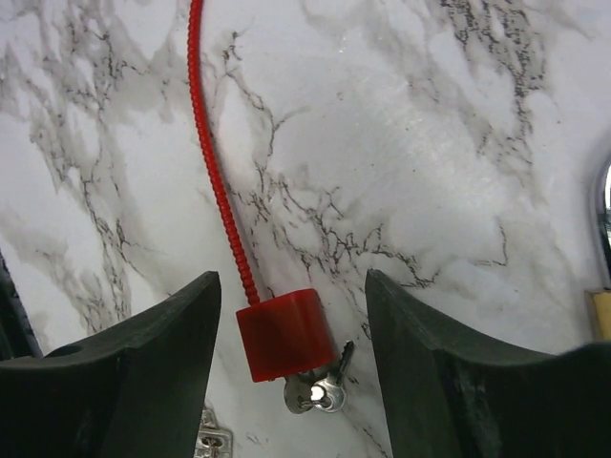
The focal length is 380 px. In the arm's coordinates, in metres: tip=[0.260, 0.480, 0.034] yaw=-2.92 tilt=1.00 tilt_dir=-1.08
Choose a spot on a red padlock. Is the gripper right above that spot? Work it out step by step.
Red padlock: at (283, 329)
Spot straight below the gripper: (309, 278)
Error right in the picture ≈ -0.004 m
Error up in the picture ≈ -0.020 m
Picture right, in the arm's axes = (cos(yaw), sin(yaw)) = (cos(-2.92), sin(-2.92)) = (-0.976, -0.220)
Picture up, in the arm's axes = (-sin(yaw), cos(yaw)) = (0.220, -0.976)
Move = error right × picture right + error up × picture up = -0.004 × (-0.976, -0.220) + (-0.020) × (0.220, -0.976) = (0.000, 0.020) m
New position = tip + move = (0.260, 0.480) + (0.000, 0.020) = (0.260, 0.500) m
Length of the move = √(0.000² + 0.020²) = 0.02000 m
Lined up (within 0.02 m)? 0.02000 ≥ 0.02, so no
